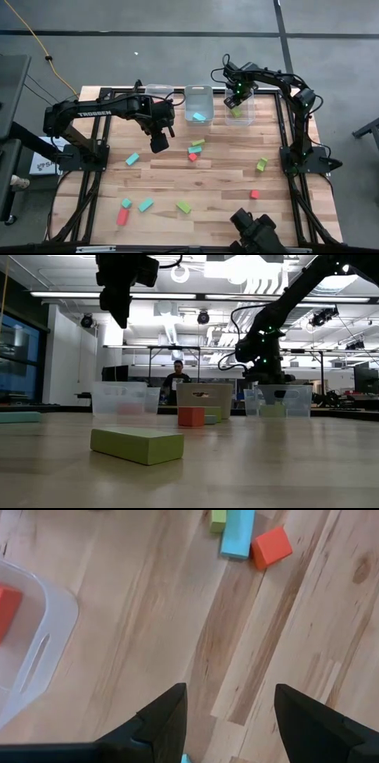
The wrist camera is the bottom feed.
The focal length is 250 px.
(1) Could you tell me whether the red cube at (270, 546) would fit into a gap 2 cm wide? True or false?
Solution: false
(2) Let me know the depth of the wooden desk at (150, 627). Tell me briefly.
Solution: 27.5 cm from the camera.
(3) Depth of the blue bar at (238, 532) from the viewer? Tell me briefly.
Solution: Estimated at 26.1 cm.
